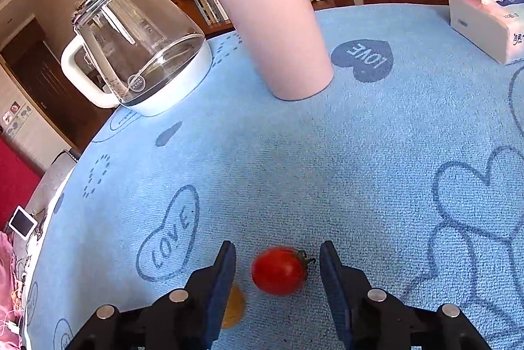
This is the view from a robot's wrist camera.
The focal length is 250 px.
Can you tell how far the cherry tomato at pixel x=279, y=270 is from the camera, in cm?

Roughly 11.4 centimeters

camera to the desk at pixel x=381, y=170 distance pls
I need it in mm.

Roughly 142 millimeters

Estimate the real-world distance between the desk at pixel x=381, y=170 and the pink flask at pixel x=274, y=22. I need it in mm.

Roughly 124 millimeters

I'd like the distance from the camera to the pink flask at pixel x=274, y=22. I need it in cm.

Roughly 15.2 centimeters

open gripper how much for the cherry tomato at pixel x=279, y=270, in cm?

Roughly 2.8 centimeters

